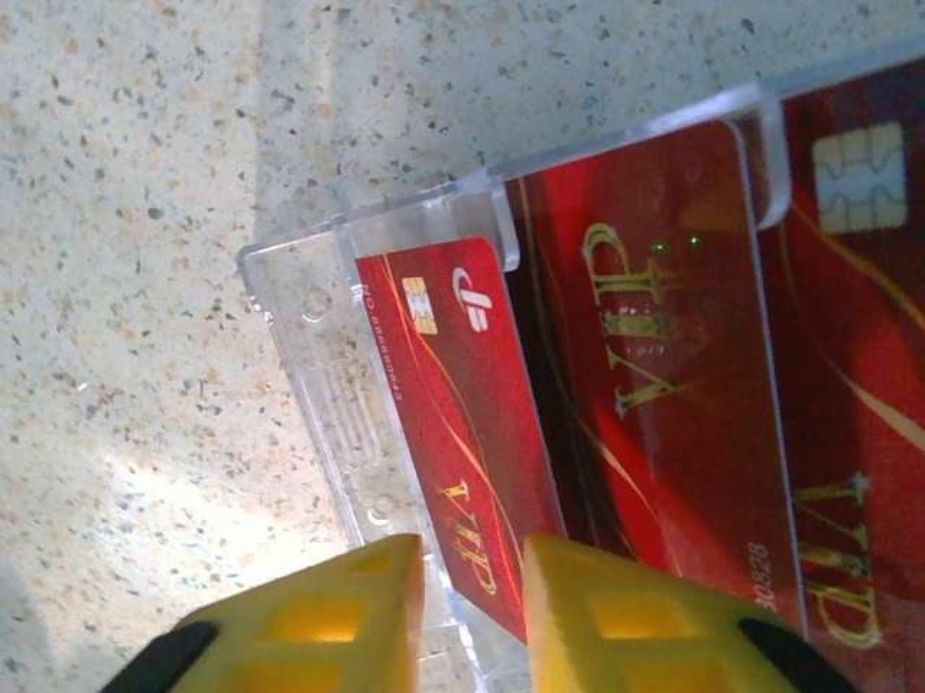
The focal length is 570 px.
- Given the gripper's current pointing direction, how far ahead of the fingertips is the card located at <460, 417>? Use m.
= 0.023
